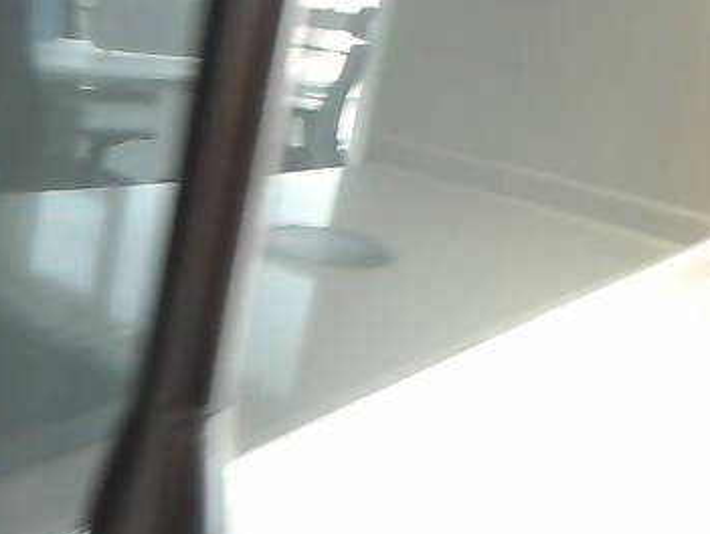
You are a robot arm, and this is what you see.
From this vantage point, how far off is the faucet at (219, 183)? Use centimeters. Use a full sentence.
The camera sees the faucet at (219, 183) at a depth of 20.4 cm.

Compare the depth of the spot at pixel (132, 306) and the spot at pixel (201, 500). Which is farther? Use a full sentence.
Checking the spot at pixel (132, 306) against the spot at pixel (201, 500), the farther from the camera turns out to be the spot at pixel (132, 306).

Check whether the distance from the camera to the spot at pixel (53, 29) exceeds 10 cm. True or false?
True.

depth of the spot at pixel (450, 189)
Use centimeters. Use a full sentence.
The spot at pixel (450, 189) sits 52.3 cm from the camera.

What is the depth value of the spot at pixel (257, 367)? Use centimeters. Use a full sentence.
The picture puts the spot at pixel (257, 367) at a depth of 40.7 cm.

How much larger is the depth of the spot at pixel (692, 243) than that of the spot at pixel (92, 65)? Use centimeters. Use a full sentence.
Relative to the spot at pixel (92, 65), the spot at pixel (692, 243) is further back by 77.6 cm.

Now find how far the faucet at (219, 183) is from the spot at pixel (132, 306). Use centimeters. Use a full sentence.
Between the spot at pixel (132, 306) and the faucet at (219, 183), the distance is 13.1 cm.

